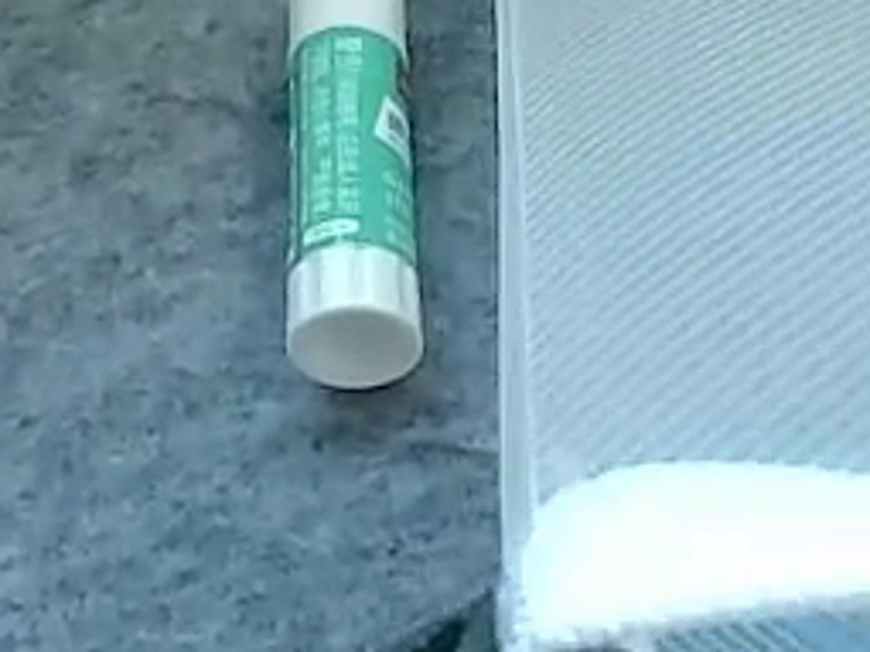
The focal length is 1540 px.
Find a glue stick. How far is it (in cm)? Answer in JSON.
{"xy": [353, 250], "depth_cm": 22.9}
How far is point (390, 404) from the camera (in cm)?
23.1
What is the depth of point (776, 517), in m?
0.130
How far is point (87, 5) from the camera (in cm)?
29.1
